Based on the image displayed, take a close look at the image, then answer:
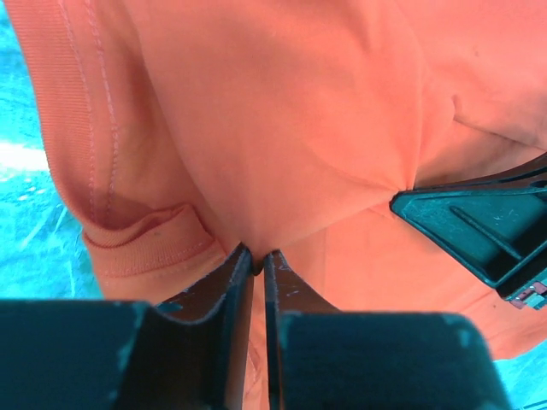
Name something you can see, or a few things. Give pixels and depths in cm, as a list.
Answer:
- sleeve hem (146,240): 14.9 cm

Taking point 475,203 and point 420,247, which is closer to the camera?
point 475,203

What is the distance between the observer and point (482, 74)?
20.9cm

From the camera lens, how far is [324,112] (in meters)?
0.166

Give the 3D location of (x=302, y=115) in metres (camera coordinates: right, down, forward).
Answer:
(0.015, -0.044, 0.161)

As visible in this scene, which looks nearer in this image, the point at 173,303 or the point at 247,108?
the point at 173,303

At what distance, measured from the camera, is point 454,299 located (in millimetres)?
325

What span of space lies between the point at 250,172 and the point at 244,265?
4.7cm

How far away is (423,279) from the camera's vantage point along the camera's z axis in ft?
0.944

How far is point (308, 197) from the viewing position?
0.167 metres

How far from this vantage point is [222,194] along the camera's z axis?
0.502 ft

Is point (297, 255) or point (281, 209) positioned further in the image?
point (297, 255)

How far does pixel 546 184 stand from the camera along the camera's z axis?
7.14 inches

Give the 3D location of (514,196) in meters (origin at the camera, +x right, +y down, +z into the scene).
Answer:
(0.140, -0.006, 0.191)

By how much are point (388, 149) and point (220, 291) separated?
0.138 meters

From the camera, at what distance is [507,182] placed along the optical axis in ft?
0.653

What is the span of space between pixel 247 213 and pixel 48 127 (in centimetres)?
8.5

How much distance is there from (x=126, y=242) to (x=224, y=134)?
2.49 inches
